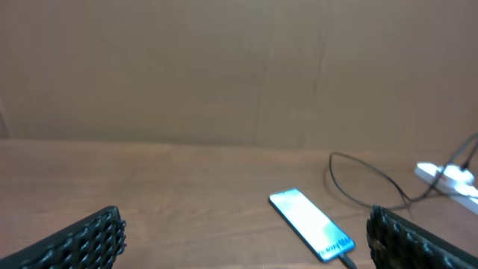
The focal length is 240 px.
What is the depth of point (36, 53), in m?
0.552
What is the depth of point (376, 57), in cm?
63.8
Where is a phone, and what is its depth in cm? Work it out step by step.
Pixel: (326, 239)
Edges: (279, 192), (340, 253)
Size in the image = sqrt((340 - 279)^2 + (253 - 192)^2) = 86 px
Physical size ≈ 15.5 cm
Depth = focal length * physical size / size in the image = 240 * 15.5 / 86 = 43.3 cm
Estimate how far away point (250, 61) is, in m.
0.604
